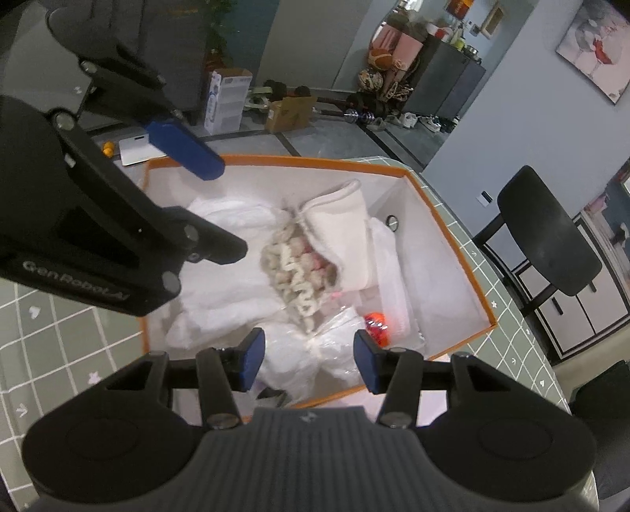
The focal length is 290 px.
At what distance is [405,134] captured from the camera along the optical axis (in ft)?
8.063

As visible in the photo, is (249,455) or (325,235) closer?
(249,455)

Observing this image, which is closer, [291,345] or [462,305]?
[291,345]

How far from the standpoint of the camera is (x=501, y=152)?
1417 mm

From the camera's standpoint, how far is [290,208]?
32.2cm

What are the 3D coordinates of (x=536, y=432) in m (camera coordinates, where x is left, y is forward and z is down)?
(-0.046, 0.040, 0.034)

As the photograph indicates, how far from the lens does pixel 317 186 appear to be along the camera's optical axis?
0.314m

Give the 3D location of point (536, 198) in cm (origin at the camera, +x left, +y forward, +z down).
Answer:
(-64.4, 64.6, -19.2)

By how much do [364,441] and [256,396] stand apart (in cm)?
20.0

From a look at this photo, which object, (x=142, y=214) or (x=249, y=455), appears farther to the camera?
(x=142, y=214)

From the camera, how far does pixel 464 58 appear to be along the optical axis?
2.158m

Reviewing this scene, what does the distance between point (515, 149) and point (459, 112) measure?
2215mm

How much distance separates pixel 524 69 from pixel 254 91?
1.689 m

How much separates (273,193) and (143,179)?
13.5 centimetres

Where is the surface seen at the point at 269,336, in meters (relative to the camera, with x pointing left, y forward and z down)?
(0.035, 0.243, 0.060)

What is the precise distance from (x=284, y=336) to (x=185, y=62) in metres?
1.630

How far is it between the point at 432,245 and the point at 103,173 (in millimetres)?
321

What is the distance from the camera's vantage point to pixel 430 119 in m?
2.790

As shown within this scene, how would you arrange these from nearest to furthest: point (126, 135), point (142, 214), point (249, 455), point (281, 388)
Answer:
point (249, 455), point (142, 214), point (281, 388), point (126, 135)

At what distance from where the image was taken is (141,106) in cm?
10.6

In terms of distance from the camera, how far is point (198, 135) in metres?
1.540

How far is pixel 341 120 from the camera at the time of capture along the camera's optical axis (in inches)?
85.52

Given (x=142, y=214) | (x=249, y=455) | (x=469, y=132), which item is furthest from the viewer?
(x=469, y=132)
